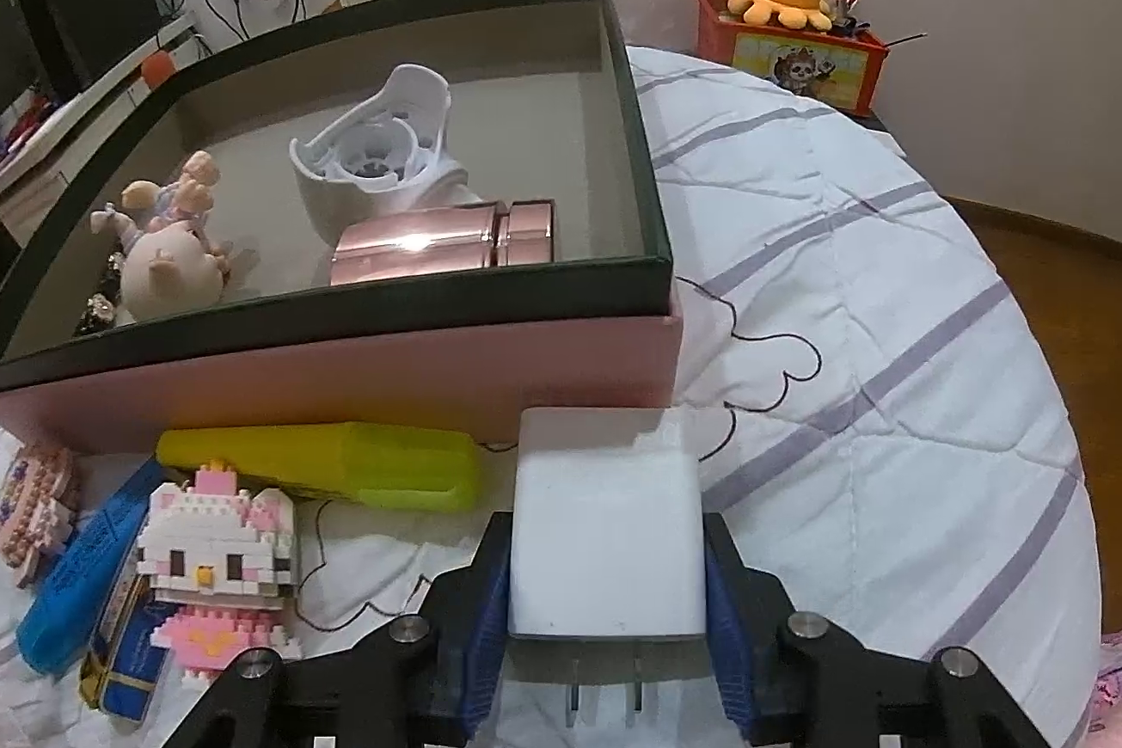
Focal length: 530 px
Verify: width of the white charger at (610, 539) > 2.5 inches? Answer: No
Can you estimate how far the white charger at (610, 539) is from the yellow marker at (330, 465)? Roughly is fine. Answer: 3 inches
